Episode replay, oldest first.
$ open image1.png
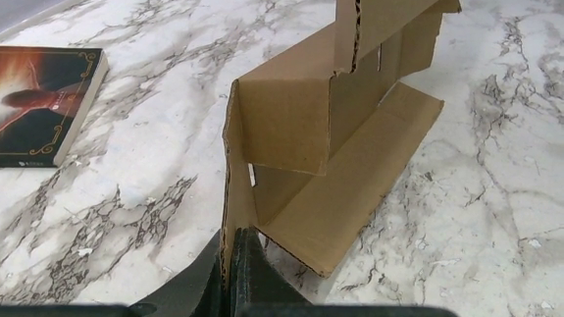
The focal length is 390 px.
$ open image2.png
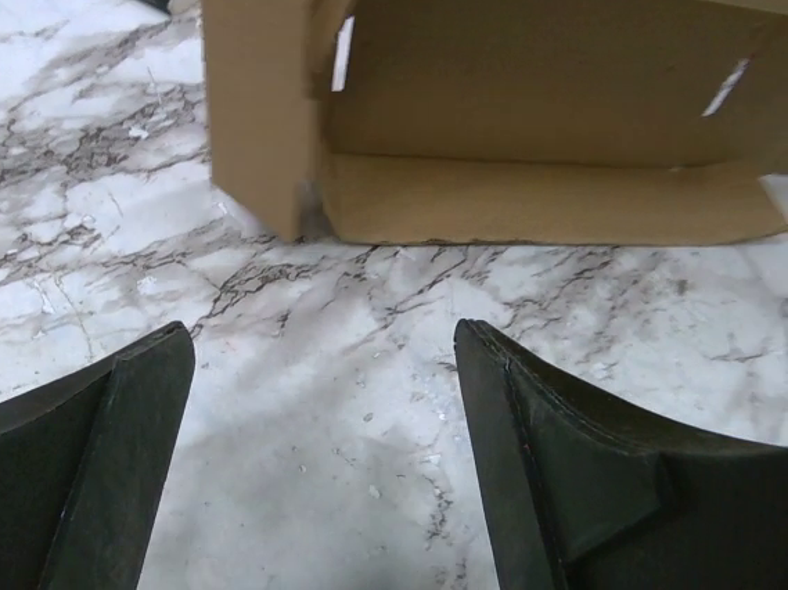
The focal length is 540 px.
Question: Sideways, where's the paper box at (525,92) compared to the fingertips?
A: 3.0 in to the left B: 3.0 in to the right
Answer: B

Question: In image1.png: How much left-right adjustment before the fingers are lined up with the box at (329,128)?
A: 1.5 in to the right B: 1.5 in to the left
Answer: A

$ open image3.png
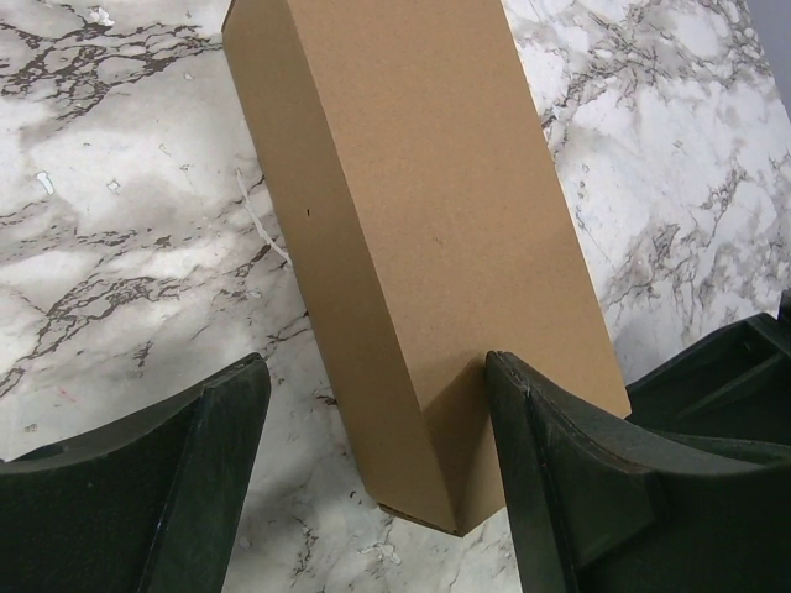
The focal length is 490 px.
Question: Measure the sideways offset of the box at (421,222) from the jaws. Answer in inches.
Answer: 0.5 in to the right.

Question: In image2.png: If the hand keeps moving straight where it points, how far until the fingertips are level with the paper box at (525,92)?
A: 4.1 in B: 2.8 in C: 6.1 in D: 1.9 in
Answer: A

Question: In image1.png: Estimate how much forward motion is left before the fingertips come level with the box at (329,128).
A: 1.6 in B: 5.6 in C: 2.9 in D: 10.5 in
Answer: A

